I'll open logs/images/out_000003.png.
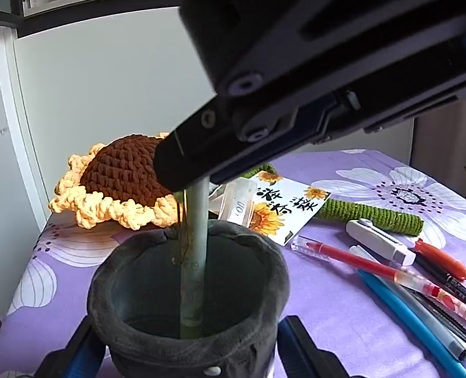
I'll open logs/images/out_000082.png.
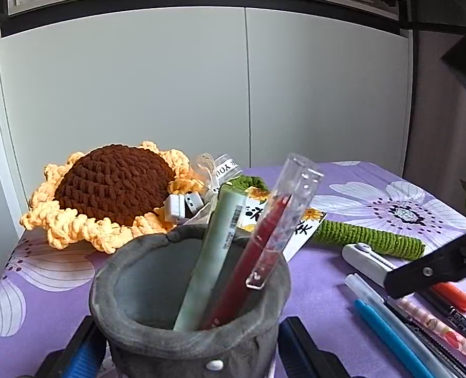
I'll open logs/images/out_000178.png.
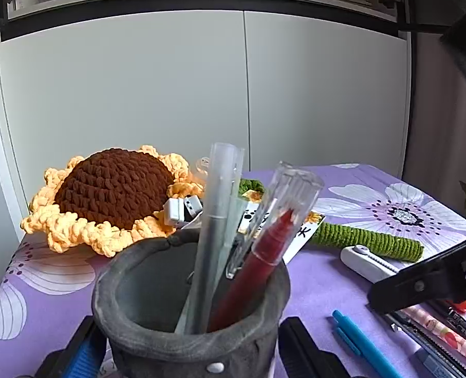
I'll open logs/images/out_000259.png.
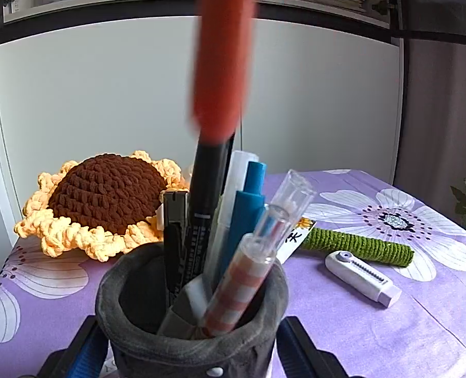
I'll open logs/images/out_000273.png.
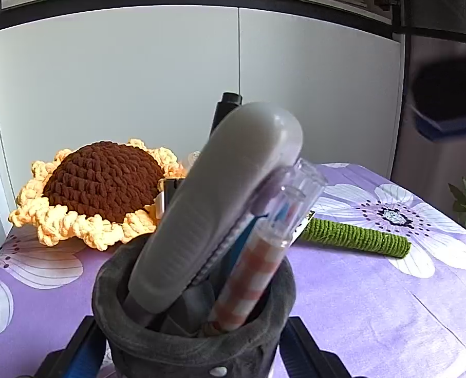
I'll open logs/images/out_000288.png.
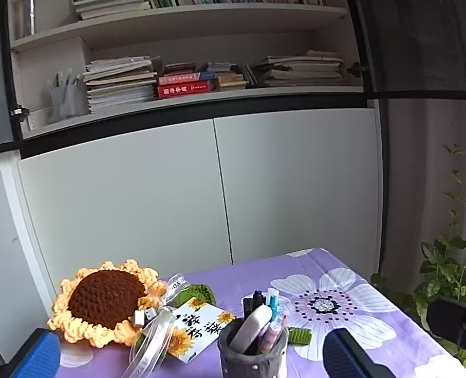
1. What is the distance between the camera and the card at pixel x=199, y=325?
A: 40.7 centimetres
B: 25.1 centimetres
A: 40.7 centimetres
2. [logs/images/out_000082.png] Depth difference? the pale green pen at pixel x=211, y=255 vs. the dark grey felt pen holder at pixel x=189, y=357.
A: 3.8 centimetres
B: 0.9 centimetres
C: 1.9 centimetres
A: 3.8 centimetres
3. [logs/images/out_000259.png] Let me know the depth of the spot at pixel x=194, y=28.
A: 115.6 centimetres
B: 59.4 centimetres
B: 59.4 centimetres
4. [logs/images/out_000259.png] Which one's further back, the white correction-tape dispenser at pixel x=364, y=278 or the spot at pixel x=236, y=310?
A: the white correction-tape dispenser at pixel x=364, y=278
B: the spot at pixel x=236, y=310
A: the white correction-tape dispenser at pixel x=364, y=278
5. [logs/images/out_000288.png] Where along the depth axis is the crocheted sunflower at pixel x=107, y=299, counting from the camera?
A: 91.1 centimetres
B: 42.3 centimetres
B: 42.3 centimetres
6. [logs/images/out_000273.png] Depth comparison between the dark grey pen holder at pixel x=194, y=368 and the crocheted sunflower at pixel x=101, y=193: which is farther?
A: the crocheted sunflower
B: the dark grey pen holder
A: the crocheted sunflower
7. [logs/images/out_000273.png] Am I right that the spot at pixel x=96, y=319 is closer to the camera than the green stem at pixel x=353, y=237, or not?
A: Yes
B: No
A: Yes
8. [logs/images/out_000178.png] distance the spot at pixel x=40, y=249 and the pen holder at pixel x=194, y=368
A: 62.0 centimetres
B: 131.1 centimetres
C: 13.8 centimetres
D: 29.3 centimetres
D: 29.3 centimetres
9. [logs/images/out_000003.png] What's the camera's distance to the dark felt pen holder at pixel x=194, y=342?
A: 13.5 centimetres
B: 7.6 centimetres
B: 7.6 centimetres
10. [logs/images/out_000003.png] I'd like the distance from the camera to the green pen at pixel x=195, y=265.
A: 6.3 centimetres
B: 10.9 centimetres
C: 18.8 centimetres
B: 10.9 centimetres
